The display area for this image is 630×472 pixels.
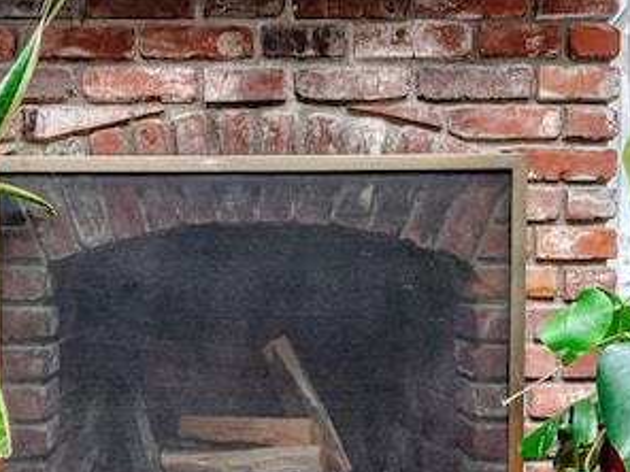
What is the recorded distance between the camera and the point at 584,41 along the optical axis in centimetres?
121

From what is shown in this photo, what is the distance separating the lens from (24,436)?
1074mm

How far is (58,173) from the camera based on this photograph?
1071 millimetres

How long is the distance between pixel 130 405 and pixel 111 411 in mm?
32

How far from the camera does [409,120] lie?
1171 millimetres

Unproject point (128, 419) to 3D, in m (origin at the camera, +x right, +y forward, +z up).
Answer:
(-0.29, 1.11, -0.29)

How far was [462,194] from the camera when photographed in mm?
1161

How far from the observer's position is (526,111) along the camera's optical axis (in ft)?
3.93

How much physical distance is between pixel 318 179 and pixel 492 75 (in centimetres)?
32

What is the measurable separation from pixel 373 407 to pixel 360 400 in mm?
22

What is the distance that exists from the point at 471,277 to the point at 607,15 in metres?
0.46

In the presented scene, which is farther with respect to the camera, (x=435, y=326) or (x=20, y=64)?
(x=435, y=326)

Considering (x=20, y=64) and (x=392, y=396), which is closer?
(x=20, y=64)

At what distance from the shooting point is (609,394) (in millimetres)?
702

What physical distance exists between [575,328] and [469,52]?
1.74 ft

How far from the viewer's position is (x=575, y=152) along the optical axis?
3.95ft

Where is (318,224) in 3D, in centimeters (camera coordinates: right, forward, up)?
(0, 113, 2)

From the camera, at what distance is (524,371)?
118 cm

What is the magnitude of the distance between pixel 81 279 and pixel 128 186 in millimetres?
164

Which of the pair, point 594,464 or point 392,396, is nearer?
point 594,464

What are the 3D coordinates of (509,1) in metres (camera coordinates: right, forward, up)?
(0.30, 1.20, 0.36)
